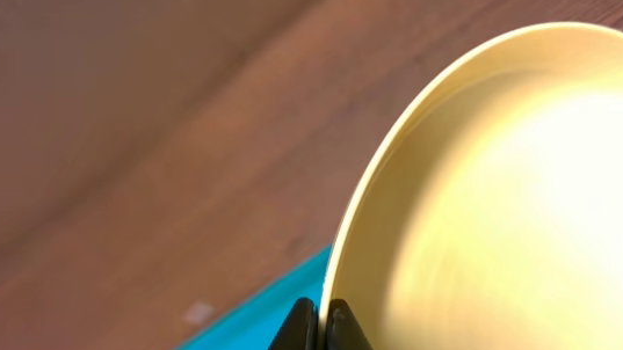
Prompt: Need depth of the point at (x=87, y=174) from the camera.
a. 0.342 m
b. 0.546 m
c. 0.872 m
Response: b

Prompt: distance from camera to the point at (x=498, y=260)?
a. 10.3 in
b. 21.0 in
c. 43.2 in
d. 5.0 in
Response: d

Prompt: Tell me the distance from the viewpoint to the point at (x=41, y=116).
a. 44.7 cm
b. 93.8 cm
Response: a

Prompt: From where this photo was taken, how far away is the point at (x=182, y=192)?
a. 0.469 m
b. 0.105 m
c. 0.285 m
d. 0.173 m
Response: a

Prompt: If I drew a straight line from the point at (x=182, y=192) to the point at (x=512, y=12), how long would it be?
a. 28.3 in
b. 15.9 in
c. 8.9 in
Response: b

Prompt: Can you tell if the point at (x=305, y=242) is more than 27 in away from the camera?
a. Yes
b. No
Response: b

